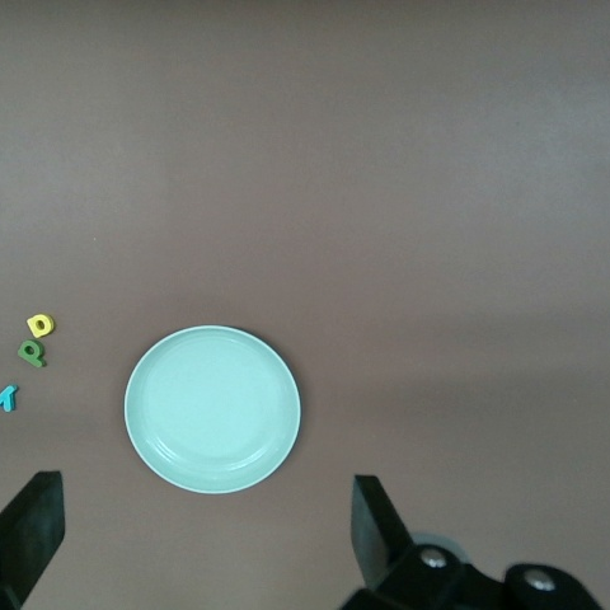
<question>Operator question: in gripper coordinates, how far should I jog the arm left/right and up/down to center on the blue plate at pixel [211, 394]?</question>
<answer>left by 2.4 centimeters, down by 8.8 centimeters</answer>
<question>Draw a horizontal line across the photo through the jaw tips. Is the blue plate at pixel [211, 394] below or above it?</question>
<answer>above</answer>
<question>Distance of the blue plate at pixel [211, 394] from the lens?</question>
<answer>57.0 centimeters</answer>
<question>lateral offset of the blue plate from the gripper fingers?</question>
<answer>left by 2.4 centimeters</answer>
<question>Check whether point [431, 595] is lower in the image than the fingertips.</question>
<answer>yes</answer>
